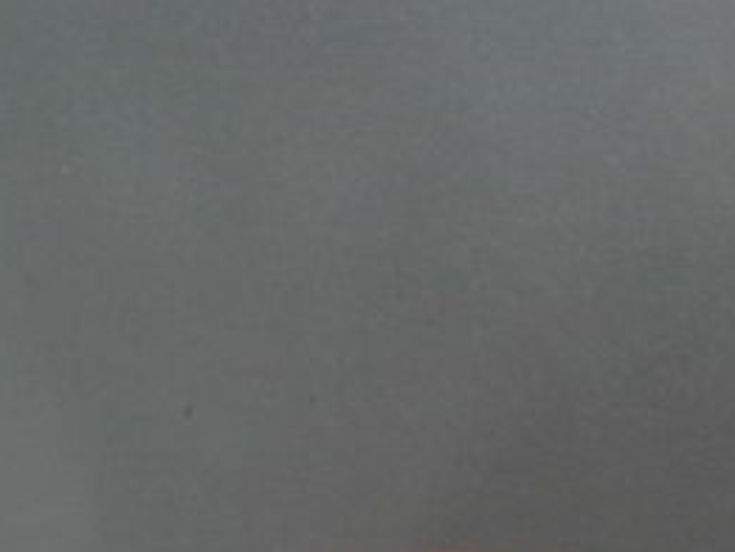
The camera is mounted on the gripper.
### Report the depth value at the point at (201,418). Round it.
21 cm.

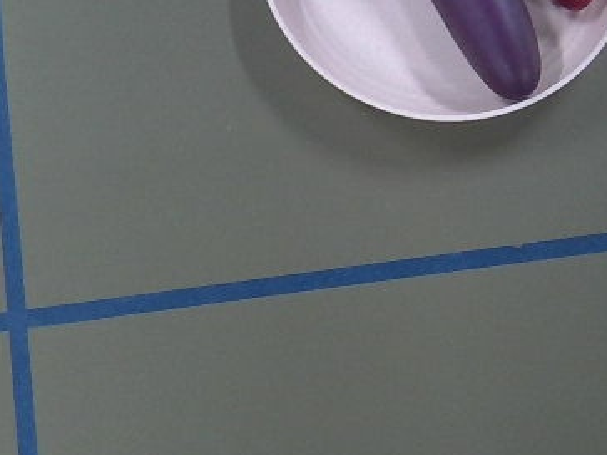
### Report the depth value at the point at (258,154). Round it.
42 cm.

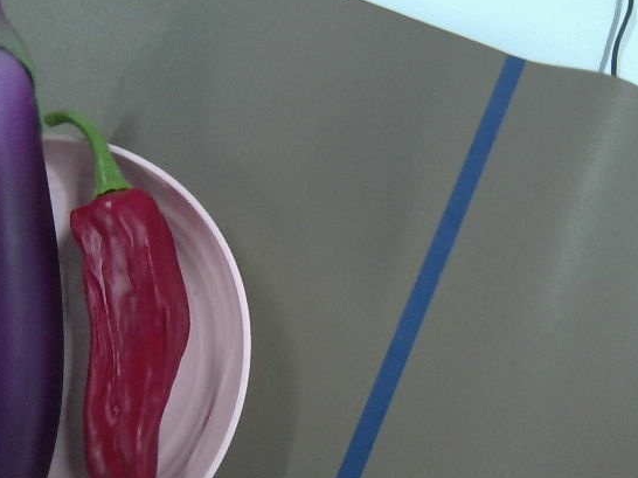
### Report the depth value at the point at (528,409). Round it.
24 cm.

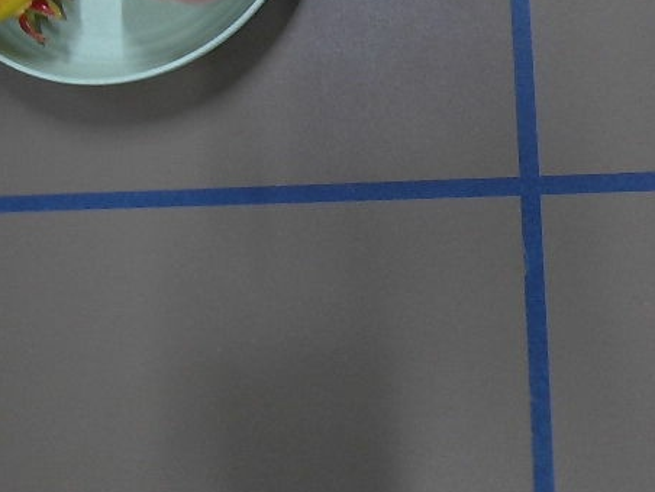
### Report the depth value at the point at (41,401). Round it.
37 cm.

